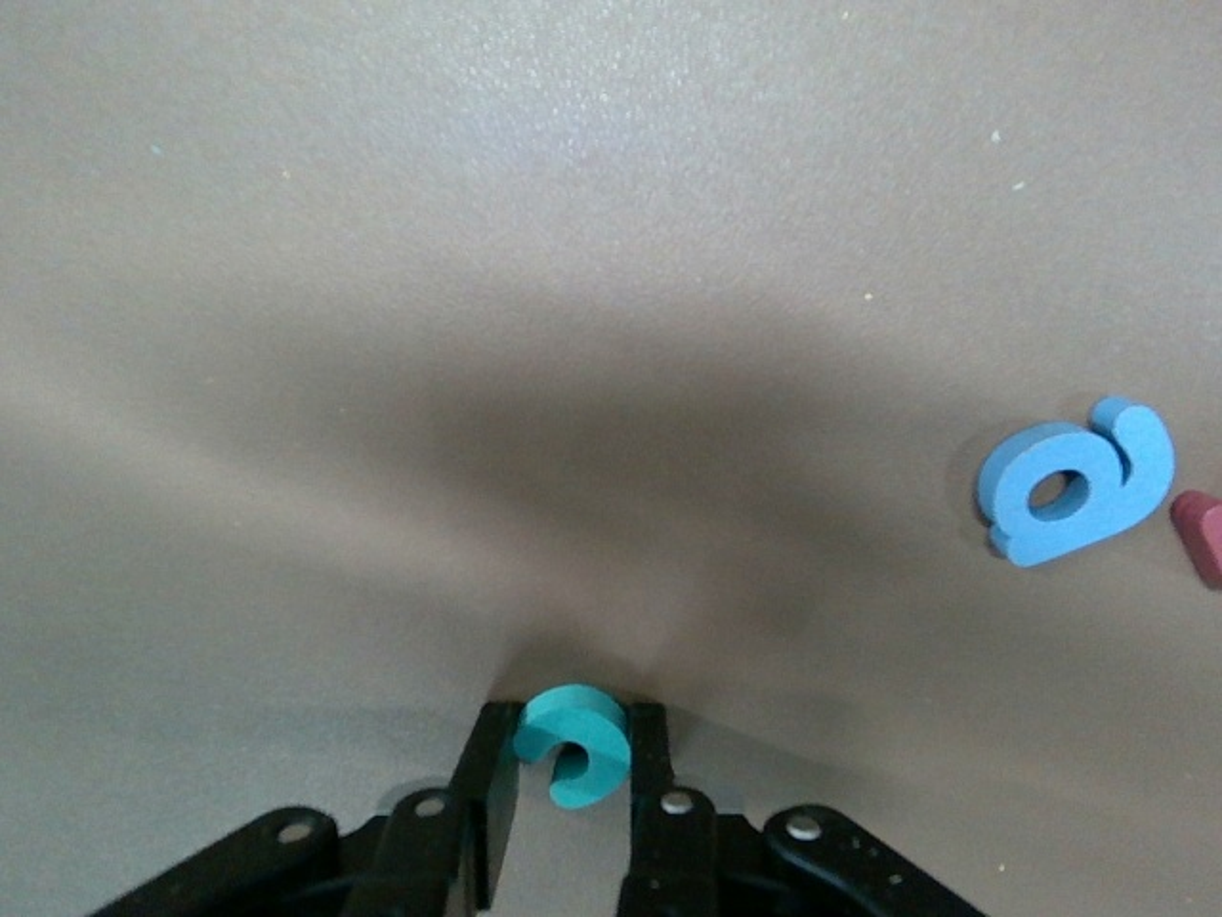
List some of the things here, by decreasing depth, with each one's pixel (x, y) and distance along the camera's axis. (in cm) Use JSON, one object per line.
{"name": "blue foam letter", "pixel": [589, 726], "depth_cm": 14.5}
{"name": "blue foam letter", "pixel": [1119, 472], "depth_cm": 13.4}

